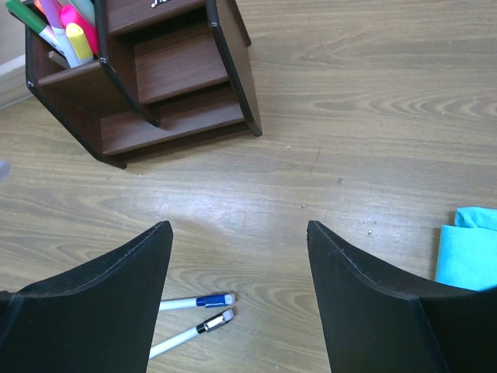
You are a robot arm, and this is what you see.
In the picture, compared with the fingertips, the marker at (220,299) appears lower.
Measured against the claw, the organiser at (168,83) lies left.
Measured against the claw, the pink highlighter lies left.
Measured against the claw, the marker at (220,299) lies left.
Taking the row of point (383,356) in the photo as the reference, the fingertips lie above it.
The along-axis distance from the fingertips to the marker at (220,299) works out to 3cm.
